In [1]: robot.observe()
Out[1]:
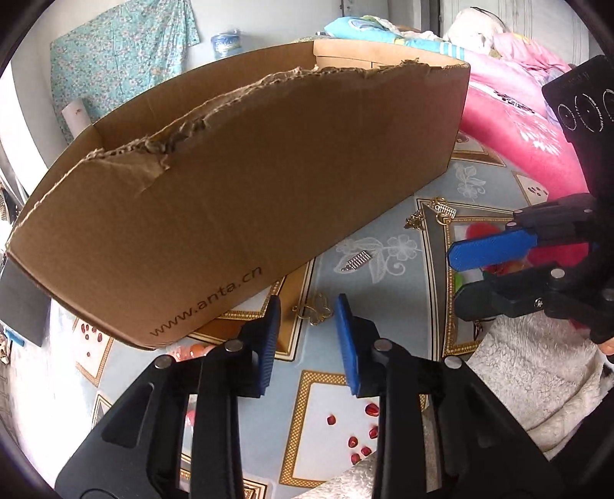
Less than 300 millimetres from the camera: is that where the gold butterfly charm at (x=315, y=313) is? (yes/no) Yes.
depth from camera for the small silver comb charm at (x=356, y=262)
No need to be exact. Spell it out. One hundred forty-nine millimetres.
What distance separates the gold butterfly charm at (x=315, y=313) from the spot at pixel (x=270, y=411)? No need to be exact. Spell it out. Sixty-one millimetres.
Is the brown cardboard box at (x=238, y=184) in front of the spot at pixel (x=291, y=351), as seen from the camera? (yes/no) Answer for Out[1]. Yes.
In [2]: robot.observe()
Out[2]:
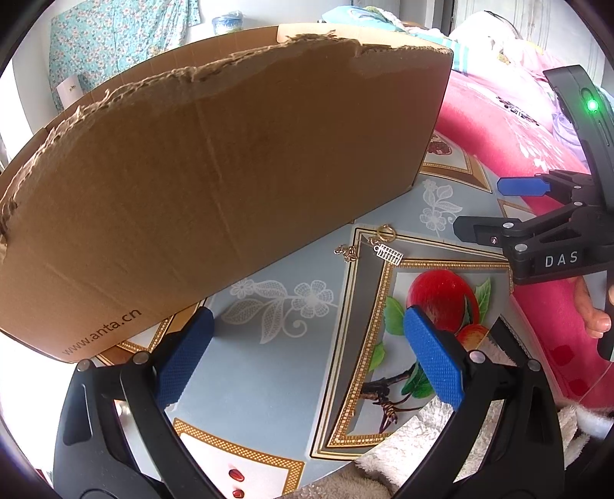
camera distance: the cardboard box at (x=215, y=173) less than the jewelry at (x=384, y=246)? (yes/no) Yes.
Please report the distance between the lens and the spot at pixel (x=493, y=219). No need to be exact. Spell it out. One hundred twelve millimetres.
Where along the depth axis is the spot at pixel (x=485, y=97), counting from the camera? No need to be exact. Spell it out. Two hundred ninety-one millimetres.
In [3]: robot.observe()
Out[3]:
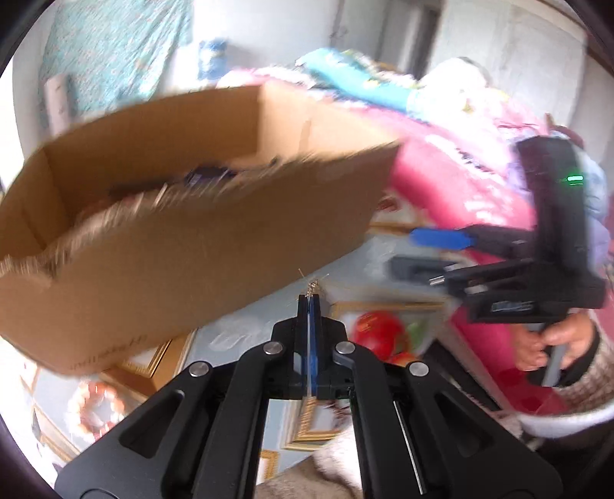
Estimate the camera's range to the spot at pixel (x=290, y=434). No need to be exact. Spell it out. One hundred ten millimetres.
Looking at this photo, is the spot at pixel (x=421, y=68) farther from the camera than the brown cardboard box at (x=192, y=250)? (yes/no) Yes.
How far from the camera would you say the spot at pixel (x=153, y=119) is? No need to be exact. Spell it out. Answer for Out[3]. One hundred ninety-nine millimetres.
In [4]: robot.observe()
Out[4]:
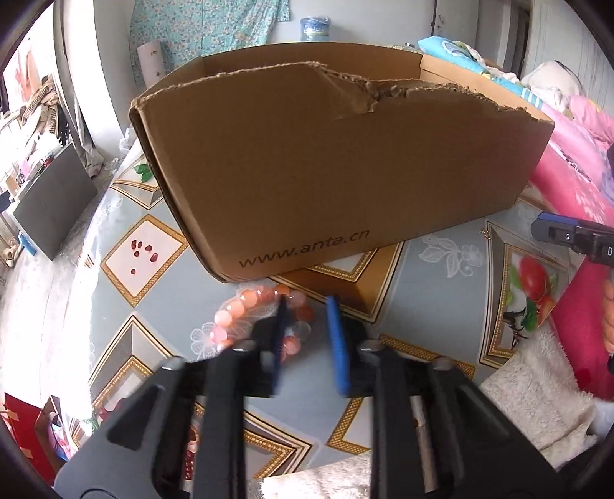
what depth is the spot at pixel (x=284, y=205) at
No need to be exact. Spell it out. Ninety-nine millimetres.
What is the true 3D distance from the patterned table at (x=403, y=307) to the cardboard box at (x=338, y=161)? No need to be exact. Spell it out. Ninety-one millimetres.
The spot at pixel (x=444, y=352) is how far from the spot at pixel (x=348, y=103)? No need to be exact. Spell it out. One hundred thirty-three millimetres.
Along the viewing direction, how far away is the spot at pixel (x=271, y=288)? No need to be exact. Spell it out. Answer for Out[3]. One hundred seventy-four millimetres.
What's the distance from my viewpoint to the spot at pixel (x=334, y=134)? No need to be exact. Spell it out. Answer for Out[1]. Ninety-three millimetres.
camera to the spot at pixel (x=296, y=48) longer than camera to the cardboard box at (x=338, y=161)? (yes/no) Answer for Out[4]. Yes.
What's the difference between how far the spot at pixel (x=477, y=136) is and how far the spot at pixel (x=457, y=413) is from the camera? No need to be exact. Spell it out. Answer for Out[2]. One hundred eighty-seven millimetres.
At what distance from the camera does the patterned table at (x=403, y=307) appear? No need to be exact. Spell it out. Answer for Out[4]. One hundred twenty-eight millimetres.
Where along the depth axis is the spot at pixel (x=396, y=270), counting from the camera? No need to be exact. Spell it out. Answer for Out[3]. One hundred fifty-seven millimetres.
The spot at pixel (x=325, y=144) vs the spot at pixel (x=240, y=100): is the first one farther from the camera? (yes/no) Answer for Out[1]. Yes.
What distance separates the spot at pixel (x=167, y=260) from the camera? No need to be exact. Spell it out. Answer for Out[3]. Ninety-two millimetres.
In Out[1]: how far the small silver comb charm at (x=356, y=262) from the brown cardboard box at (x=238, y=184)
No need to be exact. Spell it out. Ninety-five millimetres.
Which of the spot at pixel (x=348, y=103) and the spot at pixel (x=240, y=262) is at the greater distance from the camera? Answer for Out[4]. The spot at pixel (x=240, y=262).
